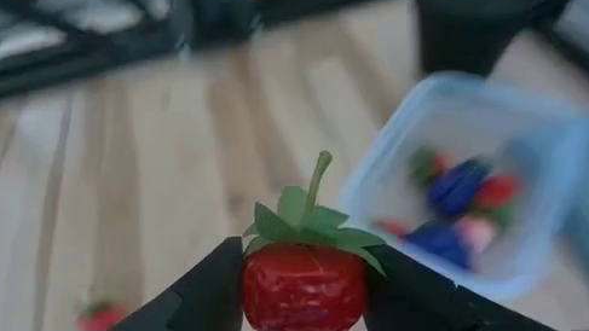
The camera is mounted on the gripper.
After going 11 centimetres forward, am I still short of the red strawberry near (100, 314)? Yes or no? Yes.
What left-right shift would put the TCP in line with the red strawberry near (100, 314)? 13.7 centimetres to the left, approximately.
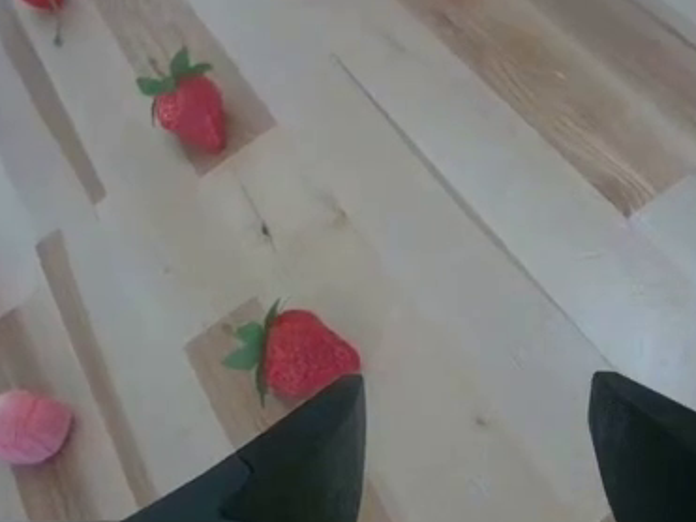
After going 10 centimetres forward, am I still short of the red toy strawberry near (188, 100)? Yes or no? Yes.
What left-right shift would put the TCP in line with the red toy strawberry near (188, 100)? 12.1 centimetres to the left, approximately.
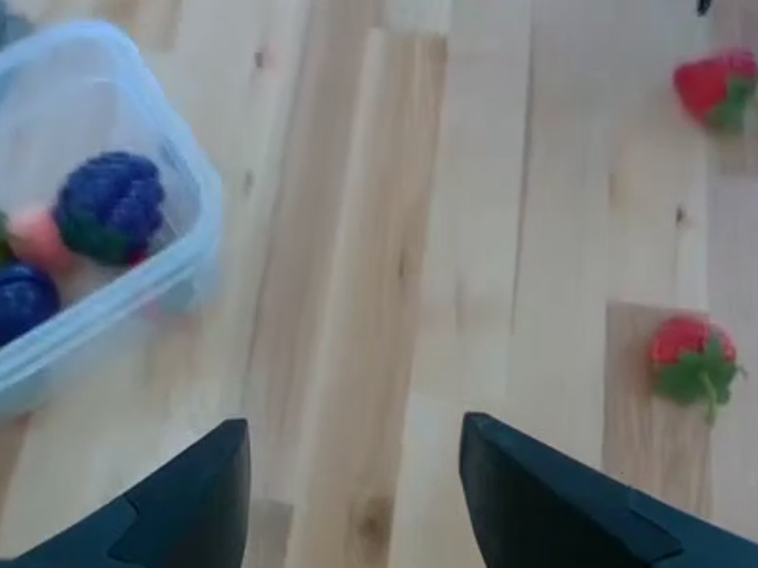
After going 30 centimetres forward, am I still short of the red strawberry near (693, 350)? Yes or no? No.
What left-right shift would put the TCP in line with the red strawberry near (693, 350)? 15.3 centimetres to the right, approximately.
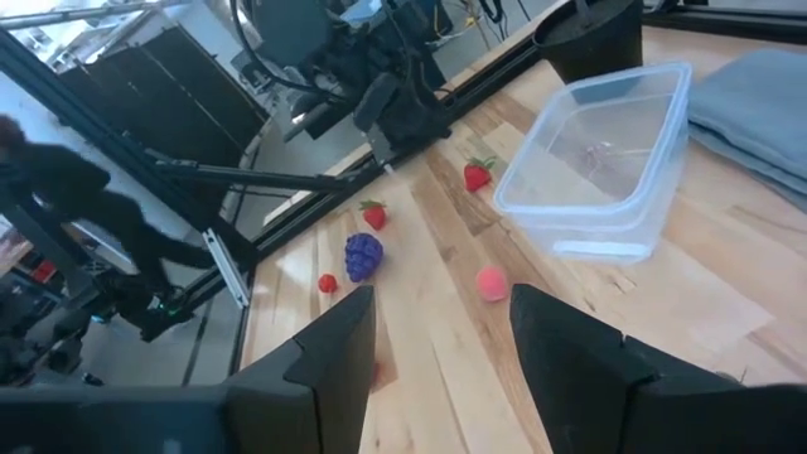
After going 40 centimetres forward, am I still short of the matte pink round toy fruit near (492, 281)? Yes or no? No.
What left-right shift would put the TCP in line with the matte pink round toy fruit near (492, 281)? 6.8 centimetres to the right, approximately.
